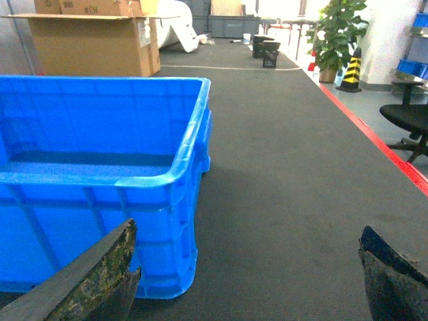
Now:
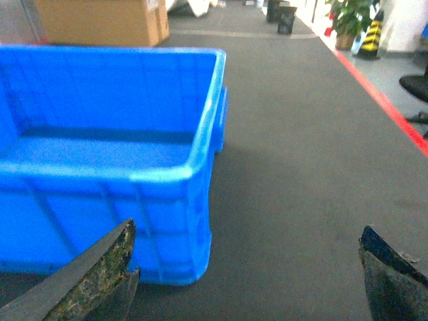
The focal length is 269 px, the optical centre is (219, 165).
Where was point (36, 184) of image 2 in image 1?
[24, 193]
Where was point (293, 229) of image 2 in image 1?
[278, 243]
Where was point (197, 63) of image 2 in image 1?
[184, 89]
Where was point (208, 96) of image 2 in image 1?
[193, 116]
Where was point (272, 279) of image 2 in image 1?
[258, 292]
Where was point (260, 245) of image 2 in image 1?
[246, 260]
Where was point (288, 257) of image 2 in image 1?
[273, 271]
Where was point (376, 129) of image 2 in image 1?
[356, 150]
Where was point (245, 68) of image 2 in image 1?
[232, 97]
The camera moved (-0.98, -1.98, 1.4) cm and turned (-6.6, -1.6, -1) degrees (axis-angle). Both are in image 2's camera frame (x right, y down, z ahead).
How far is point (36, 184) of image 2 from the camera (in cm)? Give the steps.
Match in image 1: (24, 193)
Lens distortion: small
Corrected for the turn = (24, 193) rotated by (6.6, 1.6, 1) degrees = (36, 158)
Parallax in y = 158 - 184 = -26 px
Pixels from centre = 158 - 165 = -7 px
Depth = (focal length * move down - pixels from centre * move ahead) / parallax = (269 * (-1.98) - (-7) * 1.4) / (-26) = (-532.62 - (-9.8)) / (-26) = -522.82 / (-26) = 20.1 cm
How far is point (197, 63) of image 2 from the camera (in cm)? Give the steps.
Match in image 1: (184, 89)
Lens distortion: small
Corrected for the turn = (184, 89) rotated by (6.6, 1.6, 1) degrees = (192, 54)
Parallax in y = 54 - 63 = -9 px, too small to triangulate
Depth ~ 44.1 cm
